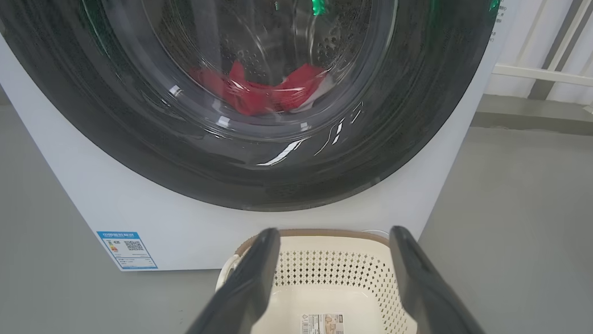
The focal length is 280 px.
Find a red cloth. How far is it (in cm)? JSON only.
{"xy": [256, 98], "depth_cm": 40.7}
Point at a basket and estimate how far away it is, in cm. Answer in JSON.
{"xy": [335, 294], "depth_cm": 54.0}
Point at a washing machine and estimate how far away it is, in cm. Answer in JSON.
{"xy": [234, 113], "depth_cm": 40.6}
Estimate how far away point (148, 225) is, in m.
0.45
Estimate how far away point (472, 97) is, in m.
0.36
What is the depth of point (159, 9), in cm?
31.6
